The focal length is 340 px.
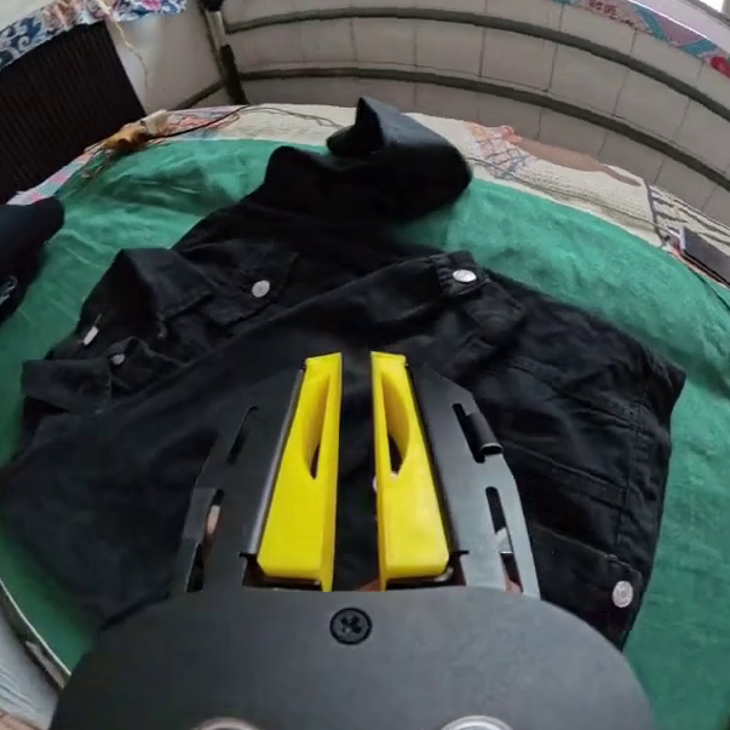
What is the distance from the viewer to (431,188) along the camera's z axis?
0.33 meters

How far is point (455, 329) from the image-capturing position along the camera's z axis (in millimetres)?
252

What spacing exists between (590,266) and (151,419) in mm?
431

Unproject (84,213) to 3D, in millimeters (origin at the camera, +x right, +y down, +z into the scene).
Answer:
(-525, -284, 468)

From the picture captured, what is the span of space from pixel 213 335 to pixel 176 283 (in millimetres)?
80

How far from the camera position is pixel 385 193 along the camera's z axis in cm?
31.1

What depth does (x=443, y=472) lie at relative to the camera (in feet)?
0.25

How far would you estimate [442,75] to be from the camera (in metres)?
0.80

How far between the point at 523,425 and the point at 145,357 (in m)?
0.32

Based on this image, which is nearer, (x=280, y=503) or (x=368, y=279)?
(x=280, y=503)

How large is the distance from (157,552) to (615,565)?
1.026 ft

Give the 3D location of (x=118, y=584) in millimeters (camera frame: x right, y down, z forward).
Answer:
(-180, 160, 177)

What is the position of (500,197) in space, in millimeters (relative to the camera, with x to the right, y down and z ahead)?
(156, -192, 347)

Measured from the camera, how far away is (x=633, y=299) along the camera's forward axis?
272 millimetres

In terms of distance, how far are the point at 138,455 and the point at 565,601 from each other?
326 millimetres

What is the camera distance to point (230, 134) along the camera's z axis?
0.52 m

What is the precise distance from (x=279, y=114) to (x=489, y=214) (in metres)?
0.50

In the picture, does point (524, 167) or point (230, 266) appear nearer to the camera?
point (230, 266)

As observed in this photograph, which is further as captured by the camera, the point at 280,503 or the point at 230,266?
the point at 230,266

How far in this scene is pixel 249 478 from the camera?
7.4cm

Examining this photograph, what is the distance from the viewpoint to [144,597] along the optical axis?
0.17 metres

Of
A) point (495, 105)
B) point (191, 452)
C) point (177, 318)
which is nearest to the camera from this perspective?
point (191, 452)

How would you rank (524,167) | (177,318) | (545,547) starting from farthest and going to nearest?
(524,167), (177,318), (545,547)
